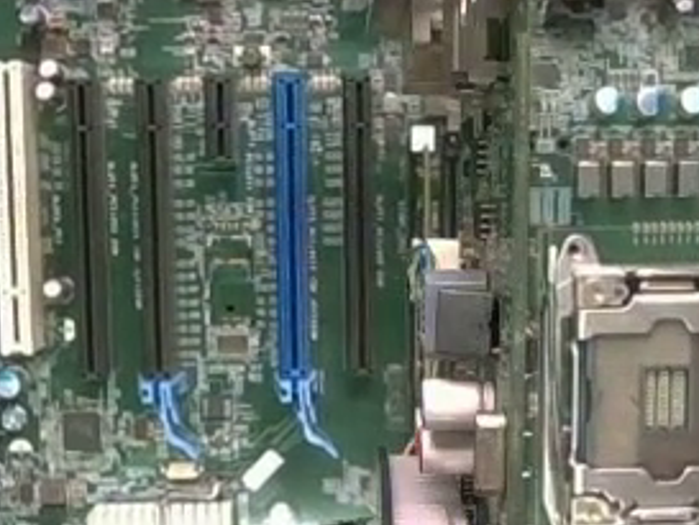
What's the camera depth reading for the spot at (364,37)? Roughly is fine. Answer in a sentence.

The depth is 306 millimetres.

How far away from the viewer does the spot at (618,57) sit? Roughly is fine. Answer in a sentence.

Its depth is about 307 millimetres.

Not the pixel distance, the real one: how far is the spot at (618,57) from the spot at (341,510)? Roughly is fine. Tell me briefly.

Just about 165 millimetres.

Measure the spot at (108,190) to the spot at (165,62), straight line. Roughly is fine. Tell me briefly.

approx 42 millimetres

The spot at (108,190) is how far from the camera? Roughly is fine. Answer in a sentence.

That's 308 millimetres.

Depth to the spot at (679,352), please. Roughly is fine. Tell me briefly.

Roughly 312 millimetres.

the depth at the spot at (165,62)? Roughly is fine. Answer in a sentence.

It's about 306 millimetres away.

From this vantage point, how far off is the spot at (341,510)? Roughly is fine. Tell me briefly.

About 317 millimetres.

